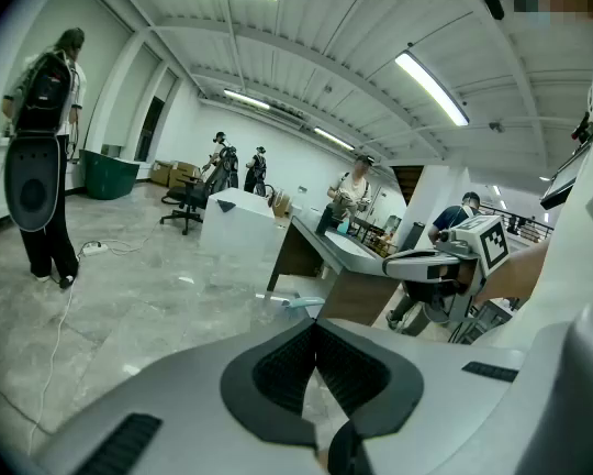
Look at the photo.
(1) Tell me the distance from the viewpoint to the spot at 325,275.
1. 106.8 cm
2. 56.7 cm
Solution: 1
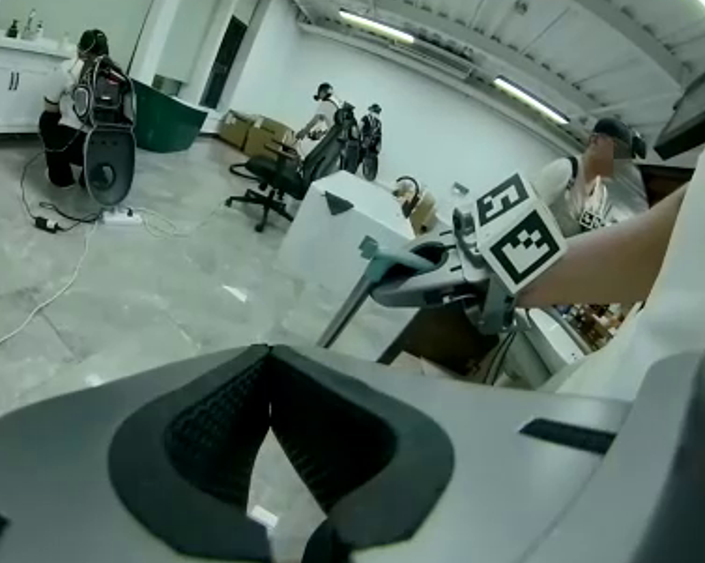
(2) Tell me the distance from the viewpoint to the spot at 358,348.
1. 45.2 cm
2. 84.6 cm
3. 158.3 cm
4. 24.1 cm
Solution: 3
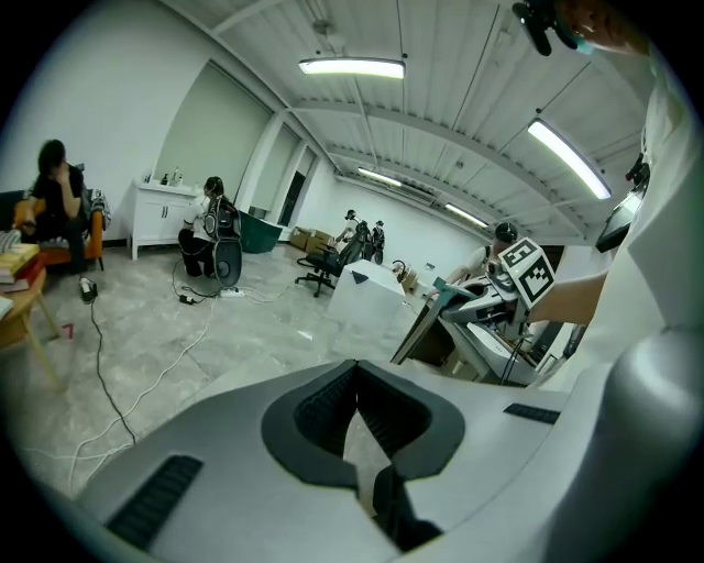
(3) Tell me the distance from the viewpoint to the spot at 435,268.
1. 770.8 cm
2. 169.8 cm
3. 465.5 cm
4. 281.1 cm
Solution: 3
